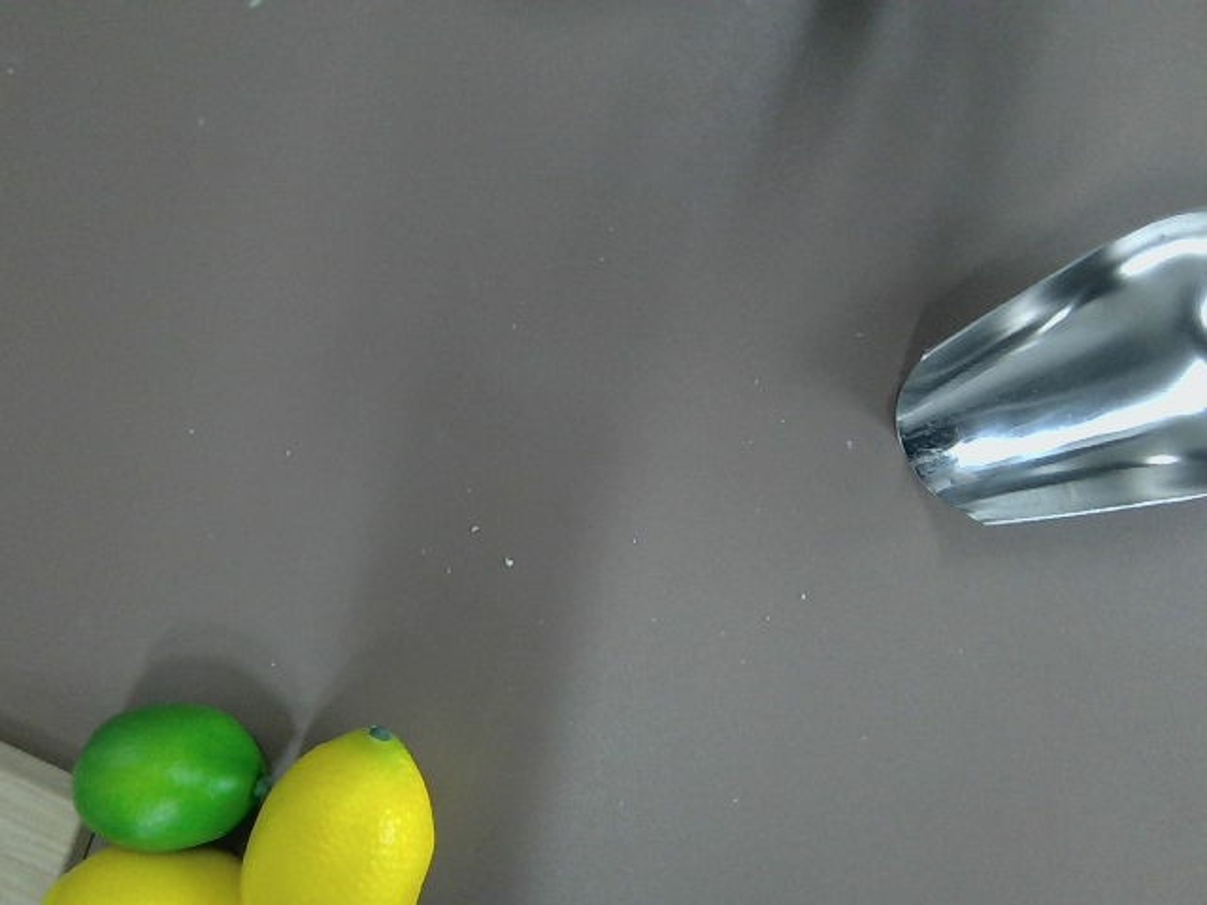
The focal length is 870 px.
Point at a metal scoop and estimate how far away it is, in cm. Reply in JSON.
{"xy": [1064, 406], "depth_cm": 31.5}
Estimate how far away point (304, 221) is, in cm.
35.1
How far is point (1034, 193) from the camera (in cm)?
33.3
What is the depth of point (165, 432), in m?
0.358
